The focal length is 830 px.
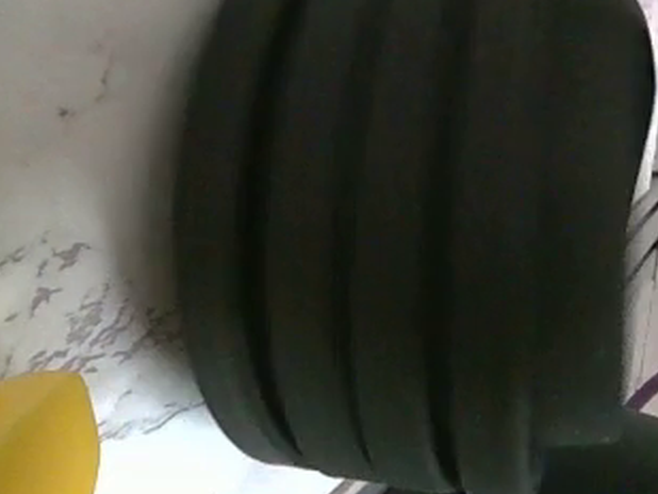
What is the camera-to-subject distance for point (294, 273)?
11.0 centimetres

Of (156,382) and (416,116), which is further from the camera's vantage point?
(156,382)

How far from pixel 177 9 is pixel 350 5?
2.4 centimetres

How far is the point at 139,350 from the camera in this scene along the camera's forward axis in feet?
0.396

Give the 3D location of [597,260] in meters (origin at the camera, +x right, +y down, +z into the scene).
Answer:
(0.033, 0.002, 0.102)

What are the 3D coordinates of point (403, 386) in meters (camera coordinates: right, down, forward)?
(0.010, 0.018, 0.110)

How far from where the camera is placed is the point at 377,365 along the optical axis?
109 millimetres

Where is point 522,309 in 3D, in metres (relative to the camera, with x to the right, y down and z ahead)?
(0.024, 0.008, 0.101)

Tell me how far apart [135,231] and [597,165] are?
2.41 inches

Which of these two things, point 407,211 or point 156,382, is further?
point 156,382

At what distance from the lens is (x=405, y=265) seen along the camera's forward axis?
0.104m

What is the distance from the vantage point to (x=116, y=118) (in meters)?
0.107

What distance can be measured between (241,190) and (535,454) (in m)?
0.054

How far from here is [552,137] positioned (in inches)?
3.95

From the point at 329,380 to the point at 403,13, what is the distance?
50mm

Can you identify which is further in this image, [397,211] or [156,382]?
[156,382]

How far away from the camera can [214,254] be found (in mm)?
115

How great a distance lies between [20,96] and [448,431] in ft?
0.224

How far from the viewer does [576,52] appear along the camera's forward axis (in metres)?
0.103

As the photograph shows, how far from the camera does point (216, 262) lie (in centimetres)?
11.5

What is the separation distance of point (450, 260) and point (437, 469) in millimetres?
34
